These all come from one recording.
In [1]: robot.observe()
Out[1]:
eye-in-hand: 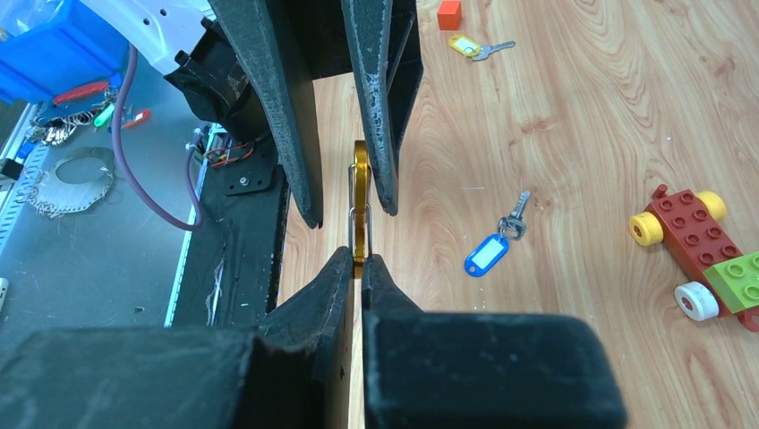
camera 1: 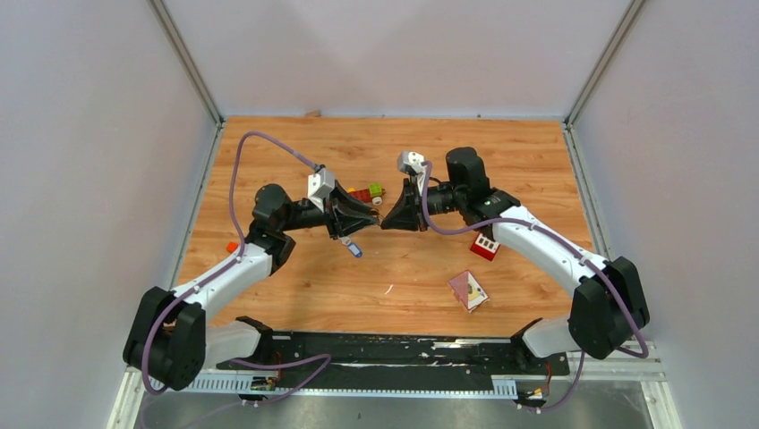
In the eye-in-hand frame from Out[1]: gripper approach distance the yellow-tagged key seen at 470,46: 384mm
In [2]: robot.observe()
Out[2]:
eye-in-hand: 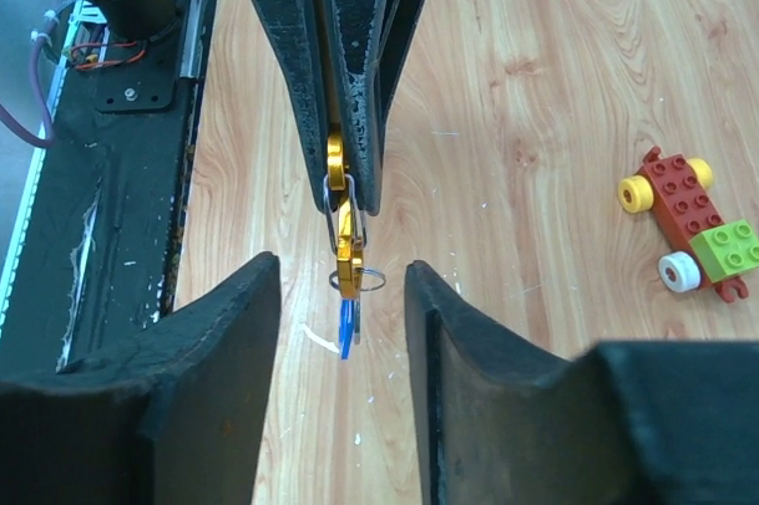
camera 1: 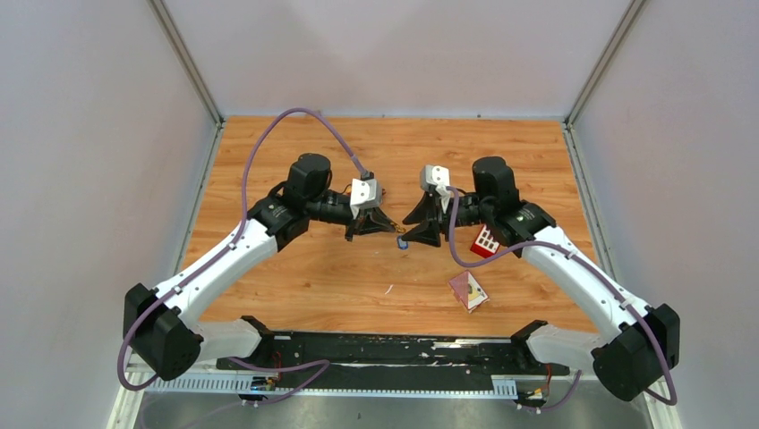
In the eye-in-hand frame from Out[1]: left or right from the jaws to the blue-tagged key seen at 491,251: right
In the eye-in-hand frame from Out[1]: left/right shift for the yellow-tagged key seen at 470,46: right by 122mm
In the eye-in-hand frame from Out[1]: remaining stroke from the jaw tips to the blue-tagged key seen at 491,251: 120mm
